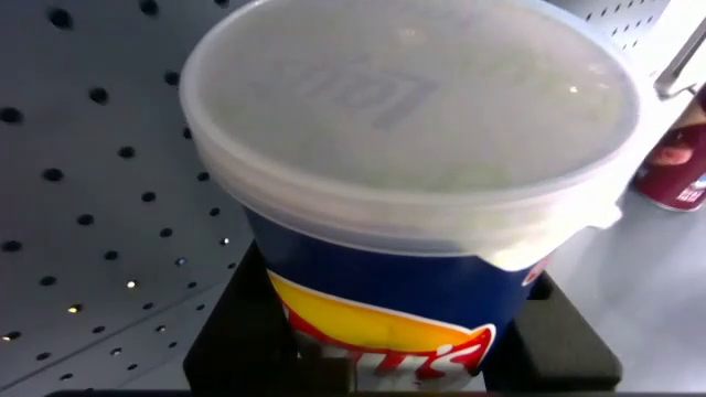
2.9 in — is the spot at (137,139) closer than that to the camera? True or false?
False.
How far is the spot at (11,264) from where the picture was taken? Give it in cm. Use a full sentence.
From the viewpoint of this photo, the spot at (11,264) is 16.3 cm away.
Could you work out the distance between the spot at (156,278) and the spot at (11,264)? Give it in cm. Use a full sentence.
The actual distance between the spot at (156,278) and the spot at (11,264) is close to 6.5 cm.
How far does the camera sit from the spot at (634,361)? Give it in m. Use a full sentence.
The spot at (634,361) lies at roughly 0.257 m from the camera.
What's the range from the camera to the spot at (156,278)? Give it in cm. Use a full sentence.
The camera is separated from the spot at (156,278) by 21.2 cm.
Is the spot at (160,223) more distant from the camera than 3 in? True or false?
True.
